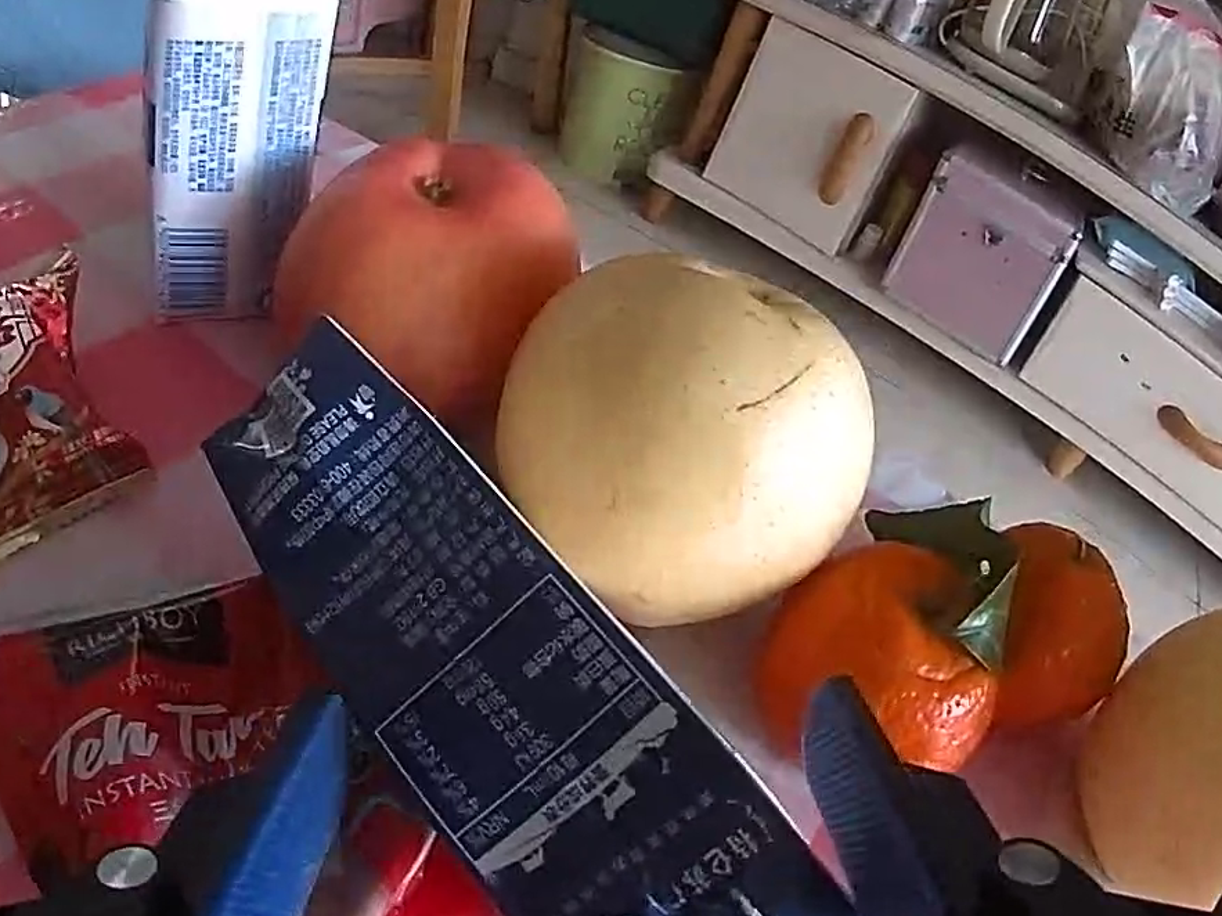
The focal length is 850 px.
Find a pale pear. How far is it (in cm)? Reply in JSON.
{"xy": [689, 440], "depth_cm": 14.9}
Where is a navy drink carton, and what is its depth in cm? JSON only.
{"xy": [509, 671], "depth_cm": 11.1}
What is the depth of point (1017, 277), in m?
0.996
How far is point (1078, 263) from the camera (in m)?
0.960
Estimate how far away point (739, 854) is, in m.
0.095
